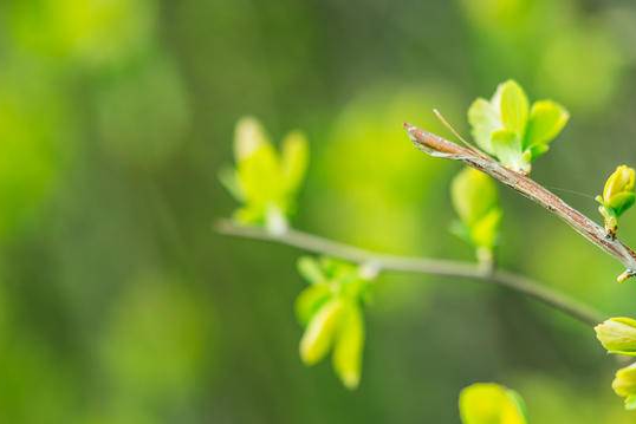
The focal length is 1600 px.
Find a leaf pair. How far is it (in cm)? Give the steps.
Location: (333, 315)
Endpoints: (324, 259), (345, 386)
Size in the image = sqrt((345 - 324)^2 + (386 - 259)^2) = 129 px
Physical size ≈ 1.5 cm
Distance from the camera = focal length * physical size / size in the image = 1600 * 1.5 / 129 = 18.6 cm
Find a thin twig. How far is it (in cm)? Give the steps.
Location: (419, 268)
Endpoints: (216, 223), (599, 313)
Size in the image = sqrt((599 - 216)^2 + (313 - 223)^2) = 393 px
Physical size ≈ 4.5 cm
Distance from the camera = focal length * physical size / size in the image = 1600 * 4.5 / 393 = 18.3 cm
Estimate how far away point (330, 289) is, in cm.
18.5
